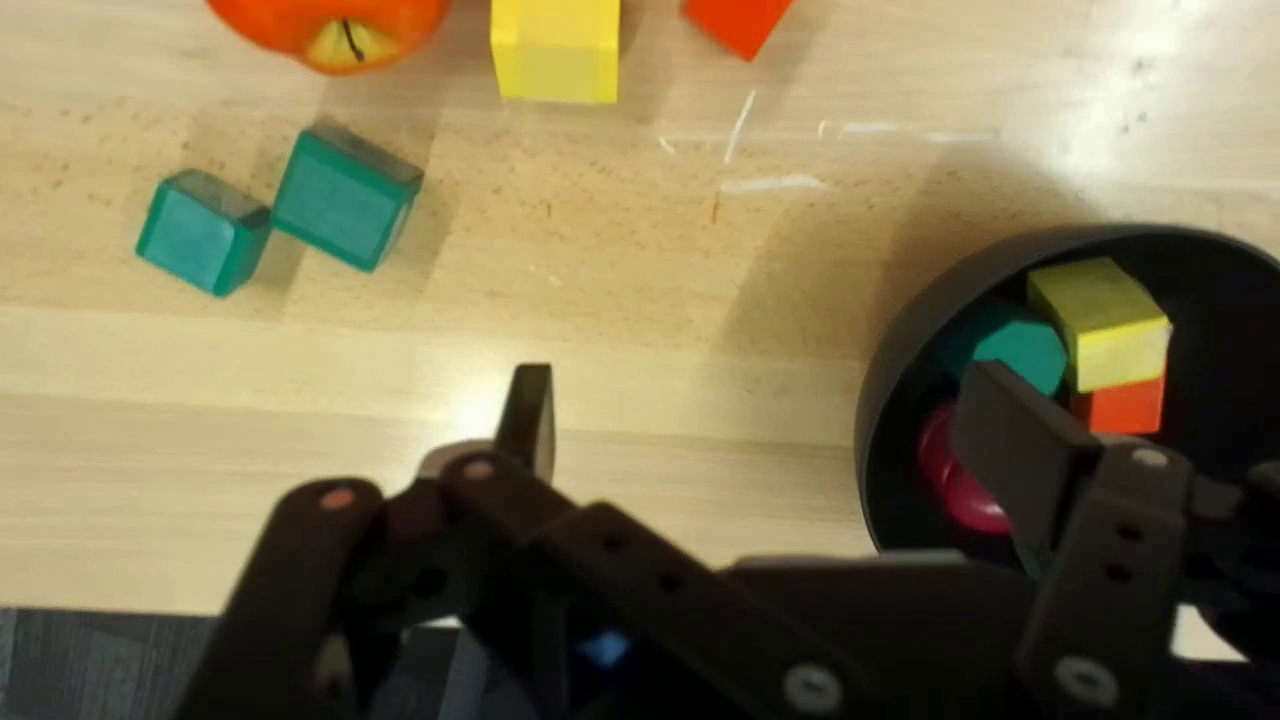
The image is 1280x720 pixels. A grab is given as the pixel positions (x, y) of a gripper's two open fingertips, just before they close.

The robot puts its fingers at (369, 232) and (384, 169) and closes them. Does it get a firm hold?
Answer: No

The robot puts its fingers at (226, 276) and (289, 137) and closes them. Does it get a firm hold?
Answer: No

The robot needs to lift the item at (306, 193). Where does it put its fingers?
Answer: [[275, 150], [434, 232]]

